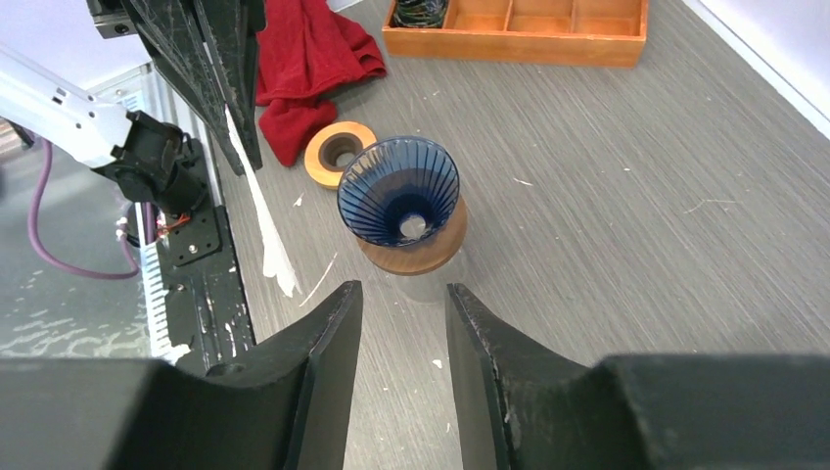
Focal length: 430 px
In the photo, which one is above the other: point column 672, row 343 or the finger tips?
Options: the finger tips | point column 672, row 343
the finger tips
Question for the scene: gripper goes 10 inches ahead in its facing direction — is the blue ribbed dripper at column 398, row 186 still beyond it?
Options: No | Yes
No
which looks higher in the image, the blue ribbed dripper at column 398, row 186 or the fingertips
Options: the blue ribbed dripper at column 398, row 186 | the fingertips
the blue ribbed dripper at column 398, row 186
